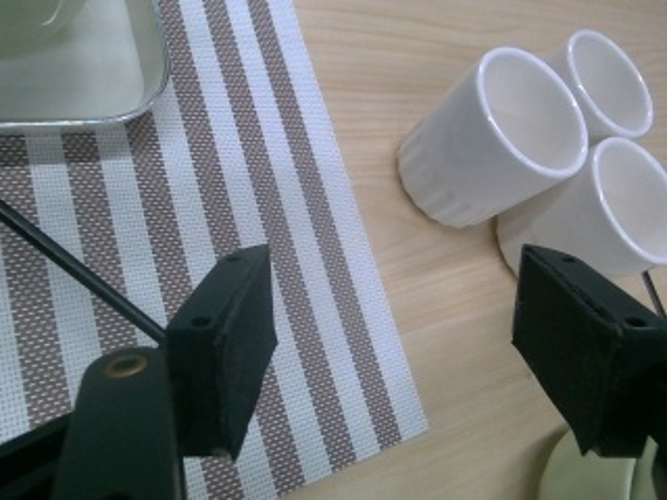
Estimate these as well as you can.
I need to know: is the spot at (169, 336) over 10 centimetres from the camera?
Nope.
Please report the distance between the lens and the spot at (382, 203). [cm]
Close to 22.5 centimetres.
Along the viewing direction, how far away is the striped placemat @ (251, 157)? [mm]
Depth: 203 millimetres.
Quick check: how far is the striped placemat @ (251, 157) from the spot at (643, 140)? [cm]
Roughly 33.0 centimetres.
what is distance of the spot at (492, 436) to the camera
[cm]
The camera is 21.0 centimetres from the spot at (492, 436).
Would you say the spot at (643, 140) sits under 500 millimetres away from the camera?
Yep.
